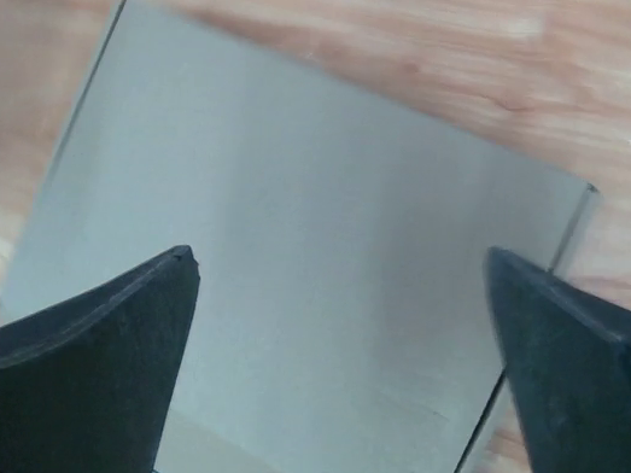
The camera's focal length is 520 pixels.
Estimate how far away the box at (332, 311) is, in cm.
26.3
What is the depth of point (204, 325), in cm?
25.6
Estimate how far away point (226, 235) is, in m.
0.255
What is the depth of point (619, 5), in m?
0.283
